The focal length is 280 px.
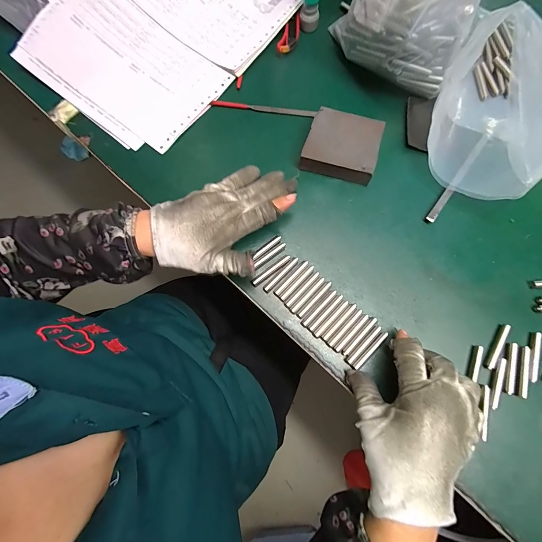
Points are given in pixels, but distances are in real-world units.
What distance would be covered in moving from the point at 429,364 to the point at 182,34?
488 millimetres

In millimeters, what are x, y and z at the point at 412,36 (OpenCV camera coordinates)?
(140, -232, 282)

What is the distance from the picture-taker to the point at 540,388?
279 millimetres

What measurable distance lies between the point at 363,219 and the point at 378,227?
1.9 centimetres

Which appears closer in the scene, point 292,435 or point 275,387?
point 275,387

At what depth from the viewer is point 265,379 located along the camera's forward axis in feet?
1.584

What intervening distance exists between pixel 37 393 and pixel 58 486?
0.171 ft

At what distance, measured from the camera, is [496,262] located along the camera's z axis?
0.305 metres

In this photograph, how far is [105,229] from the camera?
0.829ft

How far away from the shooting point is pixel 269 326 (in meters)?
0.476

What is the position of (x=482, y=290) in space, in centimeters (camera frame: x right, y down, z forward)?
(22.1, 2.0, 29.7)

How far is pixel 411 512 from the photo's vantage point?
0.189 meters

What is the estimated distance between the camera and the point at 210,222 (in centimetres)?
27.4

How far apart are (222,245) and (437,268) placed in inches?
8.91

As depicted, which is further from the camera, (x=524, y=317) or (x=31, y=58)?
(x=31, y=58)

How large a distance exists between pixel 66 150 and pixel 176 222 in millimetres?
1304

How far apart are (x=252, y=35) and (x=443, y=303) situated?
0.407 m

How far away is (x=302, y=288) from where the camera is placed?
295 millimetres

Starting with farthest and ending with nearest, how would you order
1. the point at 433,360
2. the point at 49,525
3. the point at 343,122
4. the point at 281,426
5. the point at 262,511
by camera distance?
the point at 262,511 > the point at 281,426 > the point at 343,122 > the point at 433,360 > the point at 49,525

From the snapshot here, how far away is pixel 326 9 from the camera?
0.384 m

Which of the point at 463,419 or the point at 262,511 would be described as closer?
the point at 463,419

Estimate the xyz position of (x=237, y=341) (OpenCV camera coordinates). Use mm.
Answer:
(-55, 115, 468)

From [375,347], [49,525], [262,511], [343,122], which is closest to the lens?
[49,525]
